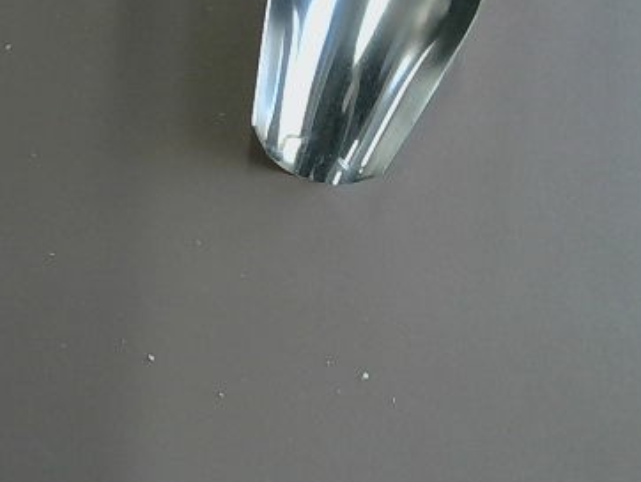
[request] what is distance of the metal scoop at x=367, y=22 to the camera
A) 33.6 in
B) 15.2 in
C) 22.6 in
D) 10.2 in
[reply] B
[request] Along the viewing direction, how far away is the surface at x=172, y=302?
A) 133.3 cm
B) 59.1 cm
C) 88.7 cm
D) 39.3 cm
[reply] D
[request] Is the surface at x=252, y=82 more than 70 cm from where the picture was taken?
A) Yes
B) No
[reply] B
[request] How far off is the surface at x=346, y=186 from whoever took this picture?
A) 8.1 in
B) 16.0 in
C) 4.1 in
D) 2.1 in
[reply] B
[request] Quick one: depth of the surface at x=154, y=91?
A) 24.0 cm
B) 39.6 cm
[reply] B
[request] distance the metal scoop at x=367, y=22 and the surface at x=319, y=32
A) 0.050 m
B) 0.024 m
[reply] B
